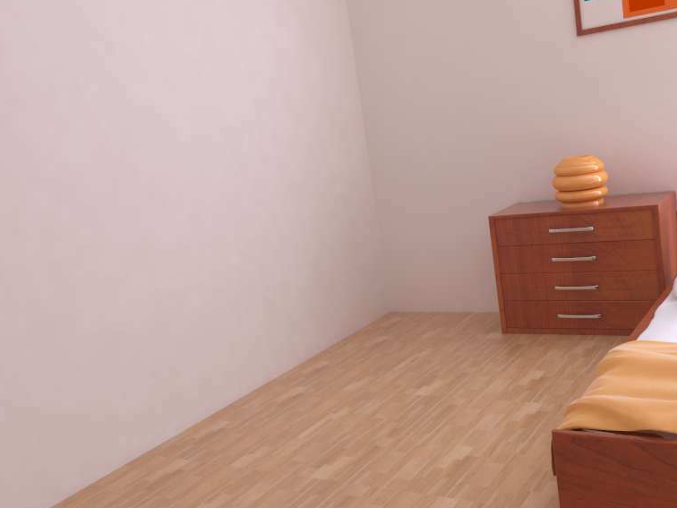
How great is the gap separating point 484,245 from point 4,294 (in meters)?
2.69

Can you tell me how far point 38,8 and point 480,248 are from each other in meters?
2.67

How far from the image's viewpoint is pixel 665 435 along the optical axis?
6.71 feet

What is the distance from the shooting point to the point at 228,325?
12.1 feet

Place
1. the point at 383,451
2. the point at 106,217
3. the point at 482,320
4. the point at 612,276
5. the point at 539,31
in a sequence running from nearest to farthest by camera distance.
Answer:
the point at 383,451 < the point at 106,217 < the point at 612,276 < the point at 539,31 < the point at 482,320

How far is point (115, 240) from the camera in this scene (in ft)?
10.3

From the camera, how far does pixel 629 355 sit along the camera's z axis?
249cm

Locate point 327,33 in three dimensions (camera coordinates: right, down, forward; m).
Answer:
(-0.06, -1.24, 4.48)

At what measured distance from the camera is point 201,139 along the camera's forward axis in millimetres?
3574

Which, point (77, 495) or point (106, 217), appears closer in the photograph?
point (77, 495)

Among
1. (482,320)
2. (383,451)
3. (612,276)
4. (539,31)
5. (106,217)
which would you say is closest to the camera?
(383,451)

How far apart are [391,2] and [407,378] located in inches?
85.6

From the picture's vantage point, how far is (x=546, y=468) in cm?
258

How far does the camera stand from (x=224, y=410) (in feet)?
11.8

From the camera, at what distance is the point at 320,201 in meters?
4.35

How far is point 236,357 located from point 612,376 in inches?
73.1

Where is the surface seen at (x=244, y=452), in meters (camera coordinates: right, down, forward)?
(-0.36, 0.77, 3.08)

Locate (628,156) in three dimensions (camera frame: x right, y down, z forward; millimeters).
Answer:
(1455, -490, 4018)

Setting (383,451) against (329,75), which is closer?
(383,451)

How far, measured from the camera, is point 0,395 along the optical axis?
2.68 meters

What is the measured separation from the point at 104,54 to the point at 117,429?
4.85ft

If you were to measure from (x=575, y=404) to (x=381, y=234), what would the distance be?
2.72 meters
